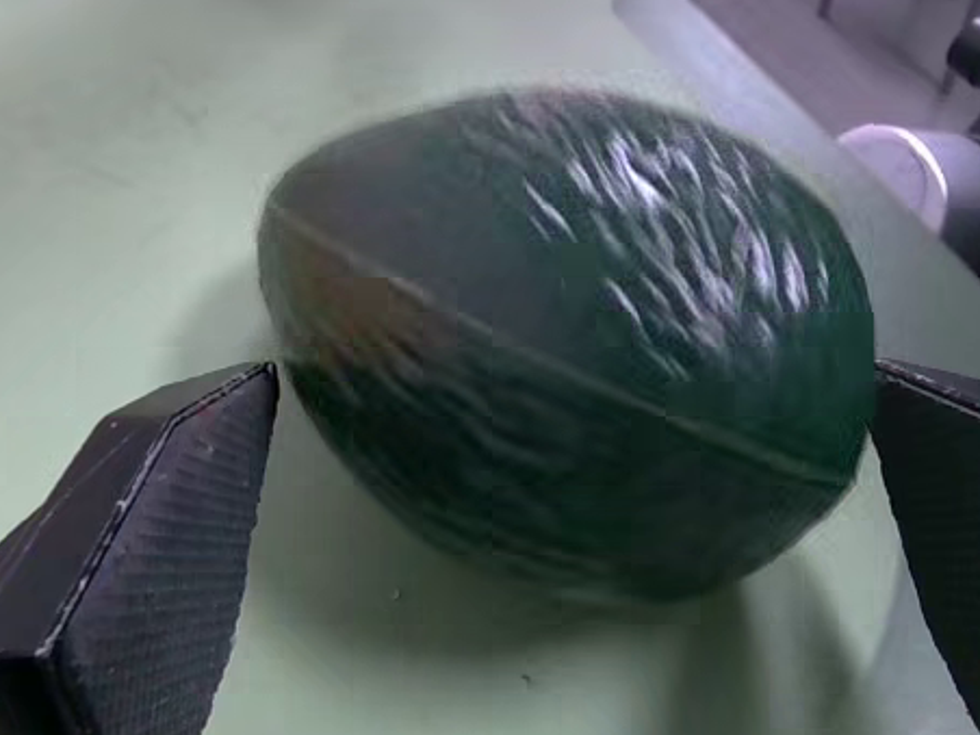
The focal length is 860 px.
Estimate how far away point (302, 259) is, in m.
0.09
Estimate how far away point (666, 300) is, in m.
0.08
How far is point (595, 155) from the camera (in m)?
0.09
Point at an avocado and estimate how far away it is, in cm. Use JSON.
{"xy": [569, 345], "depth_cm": 7.8}
